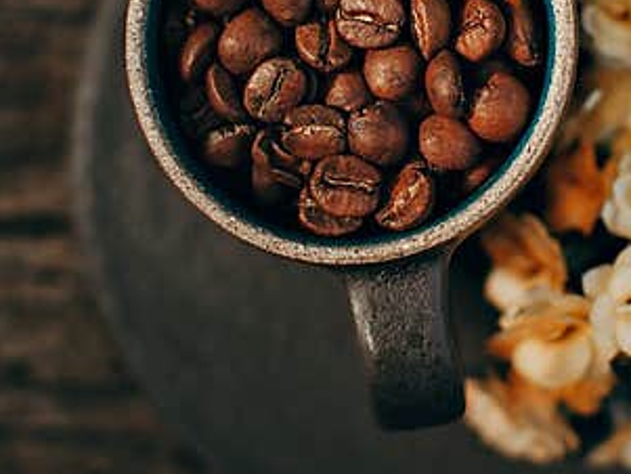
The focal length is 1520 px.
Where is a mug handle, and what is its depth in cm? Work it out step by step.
Position in the image: (407, 340)
Edges: (395, 261), (422, 424)
Size in pixels = sqrt((422 - 395)**2 + (424 - 261)**2) = 165 px
Actual size ~ 2.4 cm
Depth = focal length * actual size / size in pixels = 1520 * 2.4 / 165 = 22.1 cm
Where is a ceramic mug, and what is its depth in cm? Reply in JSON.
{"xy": [361, 259], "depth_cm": 21.0}
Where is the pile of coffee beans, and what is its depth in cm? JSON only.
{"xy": [355, 40], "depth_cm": 21.8}
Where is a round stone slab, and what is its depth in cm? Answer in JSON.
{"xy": [298, 326], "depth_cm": 30.1}
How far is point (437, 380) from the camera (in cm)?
22.0
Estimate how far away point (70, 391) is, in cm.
37.6
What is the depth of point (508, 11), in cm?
22.0
